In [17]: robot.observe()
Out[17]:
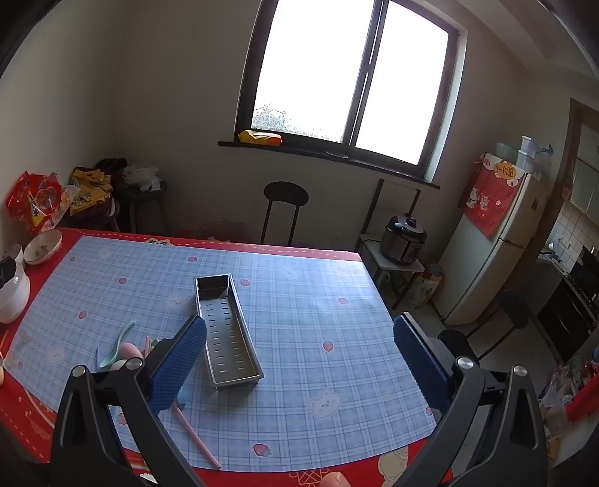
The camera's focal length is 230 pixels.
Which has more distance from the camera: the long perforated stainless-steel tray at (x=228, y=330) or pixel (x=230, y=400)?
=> The long perforated stainless-steel tray at (x=228, y=330).
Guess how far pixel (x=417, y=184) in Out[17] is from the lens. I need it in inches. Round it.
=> 59 in.
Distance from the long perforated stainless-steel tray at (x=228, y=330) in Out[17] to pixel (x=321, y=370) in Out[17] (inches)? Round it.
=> 9 in.
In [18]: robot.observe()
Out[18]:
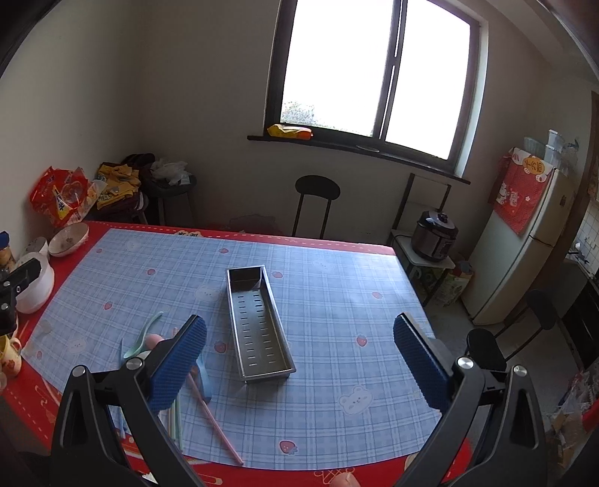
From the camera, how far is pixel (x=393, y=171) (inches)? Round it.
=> 53 in.
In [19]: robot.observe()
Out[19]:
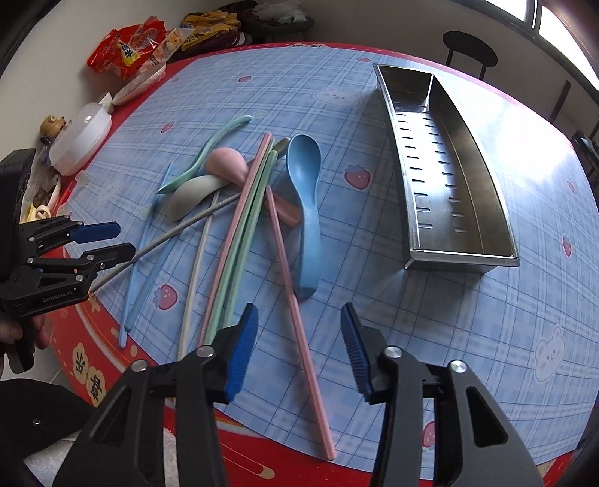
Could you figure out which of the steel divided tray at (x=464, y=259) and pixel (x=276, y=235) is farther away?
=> Pixel (x=276, y=235).
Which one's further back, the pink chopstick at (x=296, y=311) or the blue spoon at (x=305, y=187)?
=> The blue spoon.
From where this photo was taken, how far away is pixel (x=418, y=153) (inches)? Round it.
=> 8 in.
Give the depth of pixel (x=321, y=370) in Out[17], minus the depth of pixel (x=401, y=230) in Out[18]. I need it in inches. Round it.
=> -46 in.
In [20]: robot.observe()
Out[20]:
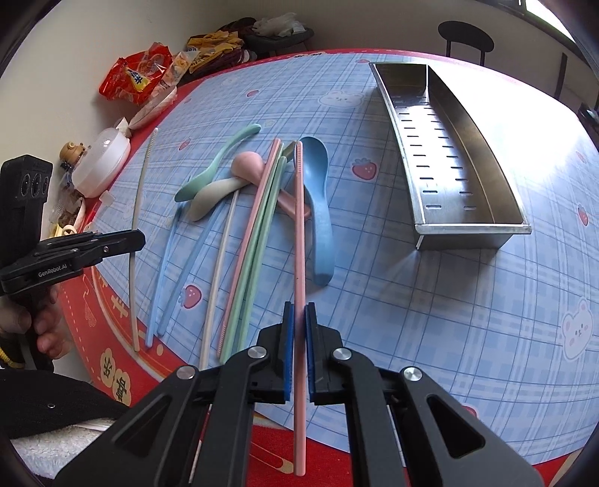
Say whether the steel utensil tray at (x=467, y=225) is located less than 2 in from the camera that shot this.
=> Nope.
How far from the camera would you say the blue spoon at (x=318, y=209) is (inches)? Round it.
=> 7 in.
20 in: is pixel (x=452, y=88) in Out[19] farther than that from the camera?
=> Nope.
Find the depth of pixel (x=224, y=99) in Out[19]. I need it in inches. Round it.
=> 12 in.
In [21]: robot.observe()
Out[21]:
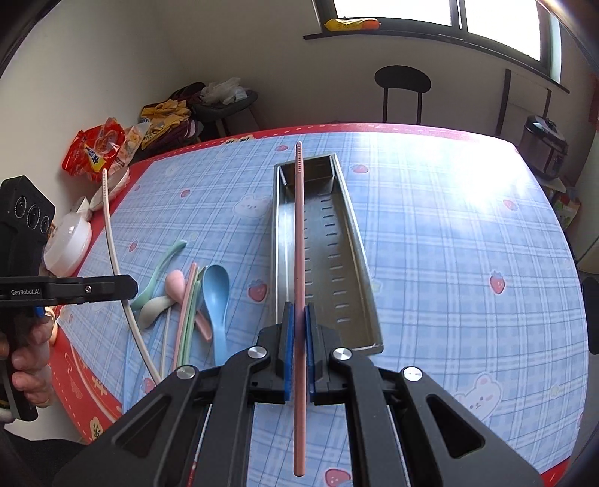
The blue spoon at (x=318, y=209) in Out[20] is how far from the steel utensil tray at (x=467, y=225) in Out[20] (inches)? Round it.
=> 4 in.
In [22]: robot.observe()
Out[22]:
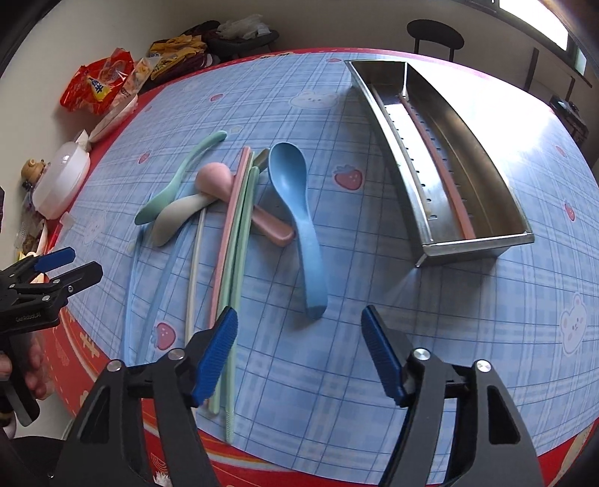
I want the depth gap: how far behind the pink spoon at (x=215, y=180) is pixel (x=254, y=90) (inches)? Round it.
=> 4 in.
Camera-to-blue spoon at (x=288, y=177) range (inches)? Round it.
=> 7 in.
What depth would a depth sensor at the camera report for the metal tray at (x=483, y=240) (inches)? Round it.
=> 4 in.
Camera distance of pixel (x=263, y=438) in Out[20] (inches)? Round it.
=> 5 in.
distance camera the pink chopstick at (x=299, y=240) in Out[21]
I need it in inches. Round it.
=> 6 in.
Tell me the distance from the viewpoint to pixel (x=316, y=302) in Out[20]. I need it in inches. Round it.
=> 7 in.
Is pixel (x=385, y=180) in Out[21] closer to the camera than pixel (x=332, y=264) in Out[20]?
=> Nope.
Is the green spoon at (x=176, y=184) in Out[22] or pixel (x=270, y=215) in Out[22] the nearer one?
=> Pixel (x=270, y=215) in Out[22].
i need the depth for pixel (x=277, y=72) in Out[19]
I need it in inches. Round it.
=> 13 in.
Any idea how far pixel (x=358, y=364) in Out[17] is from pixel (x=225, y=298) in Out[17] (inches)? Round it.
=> 14 in.
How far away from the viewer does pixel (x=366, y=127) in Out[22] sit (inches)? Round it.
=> 9 in.
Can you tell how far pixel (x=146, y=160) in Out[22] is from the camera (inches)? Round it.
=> 11 in.
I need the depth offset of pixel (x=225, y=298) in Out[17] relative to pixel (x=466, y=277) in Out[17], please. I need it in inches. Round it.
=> -35 in.
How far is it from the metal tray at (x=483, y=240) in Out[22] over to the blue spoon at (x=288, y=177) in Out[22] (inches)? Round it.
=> 6 in.
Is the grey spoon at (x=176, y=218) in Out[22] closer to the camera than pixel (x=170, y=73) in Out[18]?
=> Yep.
